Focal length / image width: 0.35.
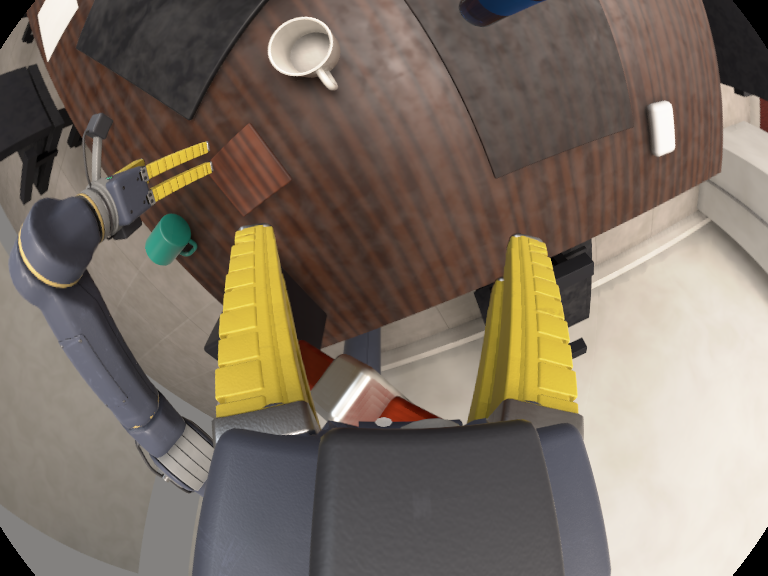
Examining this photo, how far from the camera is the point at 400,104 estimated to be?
377 millimetres

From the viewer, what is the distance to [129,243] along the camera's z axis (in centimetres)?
136.3

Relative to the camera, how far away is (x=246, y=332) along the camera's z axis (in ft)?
0.24

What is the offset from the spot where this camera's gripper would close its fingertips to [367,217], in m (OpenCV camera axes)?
(-0.037, -0.121, 0.370)

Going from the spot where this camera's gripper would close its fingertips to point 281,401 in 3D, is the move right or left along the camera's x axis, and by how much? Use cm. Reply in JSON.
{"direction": "left", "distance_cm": 2.9}

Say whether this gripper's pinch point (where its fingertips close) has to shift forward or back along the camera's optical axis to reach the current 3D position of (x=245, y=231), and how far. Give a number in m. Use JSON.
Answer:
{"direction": "back", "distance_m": 0.027}

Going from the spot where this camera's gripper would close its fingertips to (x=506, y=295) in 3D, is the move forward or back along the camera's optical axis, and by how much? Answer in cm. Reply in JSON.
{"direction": "back", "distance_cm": 4.2}

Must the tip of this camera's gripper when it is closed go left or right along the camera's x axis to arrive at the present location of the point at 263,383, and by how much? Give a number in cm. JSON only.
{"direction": "left", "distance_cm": 3.5}

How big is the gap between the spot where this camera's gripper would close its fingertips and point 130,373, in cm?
32.1

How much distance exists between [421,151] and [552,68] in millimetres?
301

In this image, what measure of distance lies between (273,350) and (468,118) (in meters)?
0.47

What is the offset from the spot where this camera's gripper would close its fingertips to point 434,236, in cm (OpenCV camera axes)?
(9.9, -8.9, 39.8)

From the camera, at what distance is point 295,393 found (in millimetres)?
62

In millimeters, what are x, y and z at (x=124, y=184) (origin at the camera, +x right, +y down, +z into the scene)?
(-269, -107, 176)

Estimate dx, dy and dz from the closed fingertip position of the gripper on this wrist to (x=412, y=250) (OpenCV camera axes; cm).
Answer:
(5.5, -6.3, 42.0)

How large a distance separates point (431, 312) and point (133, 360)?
1695mm

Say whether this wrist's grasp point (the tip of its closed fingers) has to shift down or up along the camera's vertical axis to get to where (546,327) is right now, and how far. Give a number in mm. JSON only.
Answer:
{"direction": "down", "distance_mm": 29}

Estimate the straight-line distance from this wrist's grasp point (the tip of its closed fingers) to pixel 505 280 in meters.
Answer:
0.06

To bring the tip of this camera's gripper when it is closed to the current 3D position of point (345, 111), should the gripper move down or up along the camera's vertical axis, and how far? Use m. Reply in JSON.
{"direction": "up", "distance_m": 0.277}

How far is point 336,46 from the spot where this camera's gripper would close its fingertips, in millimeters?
356
